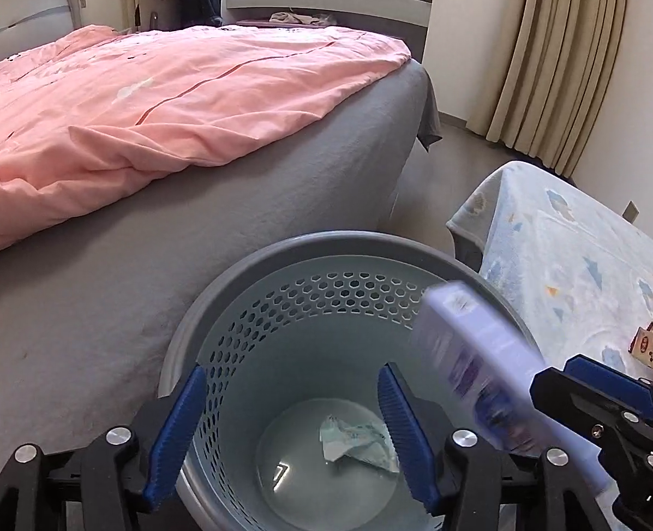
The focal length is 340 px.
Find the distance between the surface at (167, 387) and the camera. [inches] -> 6.4 in.
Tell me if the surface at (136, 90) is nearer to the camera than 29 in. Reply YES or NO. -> YES.
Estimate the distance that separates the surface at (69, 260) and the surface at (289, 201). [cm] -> 20.5 cm.
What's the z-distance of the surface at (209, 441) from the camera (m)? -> 0.201 m.
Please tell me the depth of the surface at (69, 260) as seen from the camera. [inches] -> 8.0 in.
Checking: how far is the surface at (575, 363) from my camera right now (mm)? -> 133 mm.
